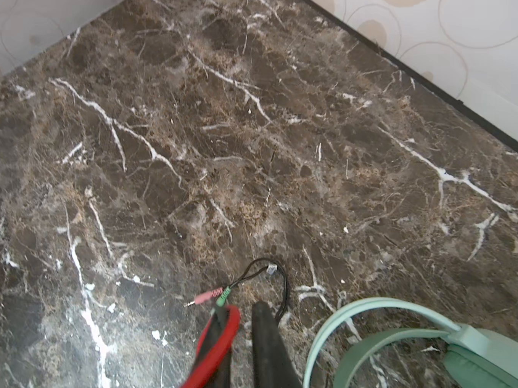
In a depth map where nearer surfaces are rendered brighter, which of the pink plug or the mint-green headset would appear brighter?
the mint-green headset
Trimming the image upward from its lower edge, which of the mint-green headset or the pink plug is the first to be trimmed off?
the mint-green headset
Does the mint-green headset fail to be farther from the lens than the pink plug?
yes
Would a small pan to the left move the mint-green headset closer to the edge of the picture?
yes
To keep a napkin apart from the mint-green headset, which side of the photo, right or left, should it be placed on?
left
